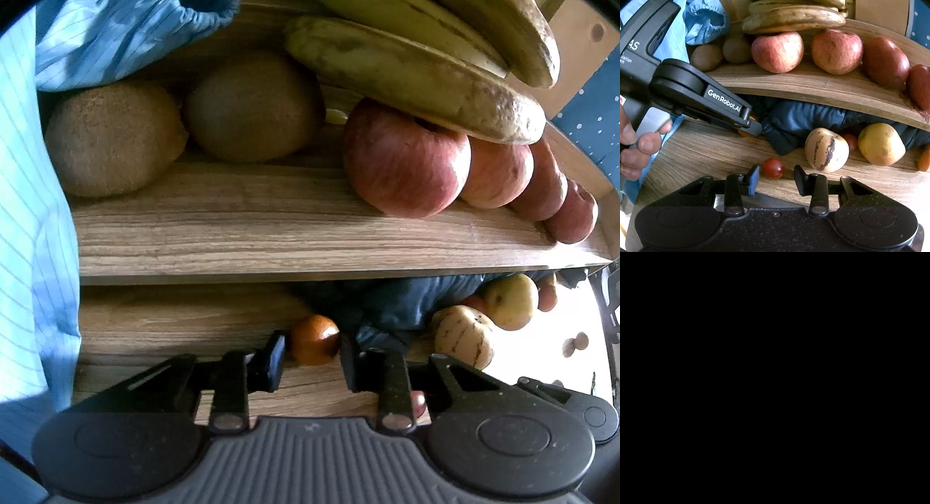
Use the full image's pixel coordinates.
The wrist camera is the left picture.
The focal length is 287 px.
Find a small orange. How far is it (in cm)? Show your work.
Location: (314, 340)
Edges: (314, 314), (314, 366)
Span in the image = 366 - 314 = 52 px
Physical span ≈ 2.6 cm
Depth = focal length × physical span / span in the image = 287 × 2.6 / 52 = 14.4 cm
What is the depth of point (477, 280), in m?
0.177
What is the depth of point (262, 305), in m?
0.174
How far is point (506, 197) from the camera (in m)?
0.142
